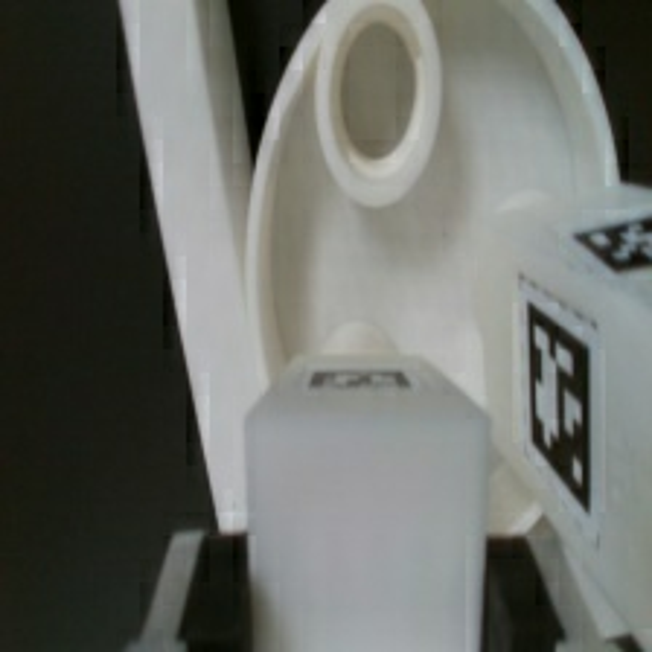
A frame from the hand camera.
- Looking at this photo, is the surface at <542, 248> or the surface at <56, 263> farther from where the picture was taken? Return JSON.
- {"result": "surface at <56, 263>"}
- How far away does the surface at <374, 199> sit from the point where this was shot? I need it in cm. No need to be exact. Return JSON.
- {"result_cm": 13}
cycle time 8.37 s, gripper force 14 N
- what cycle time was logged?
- The logged cycle time was 8.37 s.
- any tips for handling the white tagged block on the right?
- Grip firmly, keep the tags uncovered.
- Work out whether the surface at <333, 59> or the point at <321, 277> is the more distant one. Return JSON.
- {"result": "point at <321, 277>"}
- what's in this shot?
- A close wrist-cam view of white plastic parts on a dark surface, including a rounded tray-like piece with a raised ring, a long flat bar and blocks with fiducial tags.
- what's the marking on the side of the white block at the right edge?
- It's a black and white square-grid fiducial tag, like an AprilTag or ArUco marker.
- What's the spatial distance between the surface at <484, 359> and the surface at <240, 499>? I need it in cm. No need to be exact. Return JSON.
- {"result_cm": 8}
